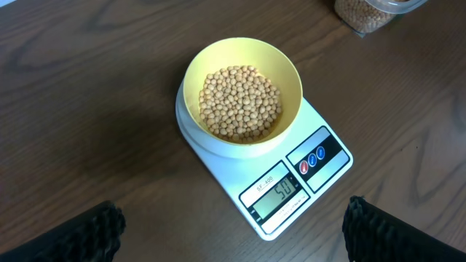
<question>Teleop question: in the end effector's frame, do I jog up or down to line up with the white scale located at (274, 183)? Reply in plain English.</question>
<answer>In the gripper's frame, the vertical direction toward the white scale located at (274, 183) is down.</answer>
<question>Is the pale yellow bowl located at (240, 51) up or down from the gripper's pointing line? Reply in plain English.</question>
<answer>In gripper coordinates, pointing straight at the pale yellow bowl located at (240, 51) requires the gripper to move up.</answer>
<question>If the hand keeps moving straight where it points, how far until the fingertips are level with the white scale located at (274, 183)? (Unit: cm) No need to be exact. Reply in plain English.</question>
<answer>Only counting the approach direction, the white scale located at (274, 183) is forward of the fingertip plane by 15 centimetres.</answer>
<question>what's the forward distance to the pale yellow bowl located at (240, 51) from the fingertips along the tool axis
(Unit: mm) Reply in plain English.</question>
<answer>Depth-wise, along the approach, the pale yellow bowl located at (240, 51) lies in front of the fingers by 209 millimetres.</answer>
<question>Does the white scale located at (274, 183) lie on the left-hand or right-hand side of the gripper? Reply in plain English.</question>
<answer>Relative to the end effector, the white scale located at (274, 183) falls on the right.</answer>
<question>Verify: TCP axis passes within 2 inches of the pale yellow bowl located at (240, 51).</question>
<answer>yes</answer>
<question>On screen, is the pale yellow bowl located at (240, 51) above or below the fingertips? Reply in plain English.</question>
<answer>The pale yellow bowl located at (240, 51) appears above the fingertips in the photo.</answer>
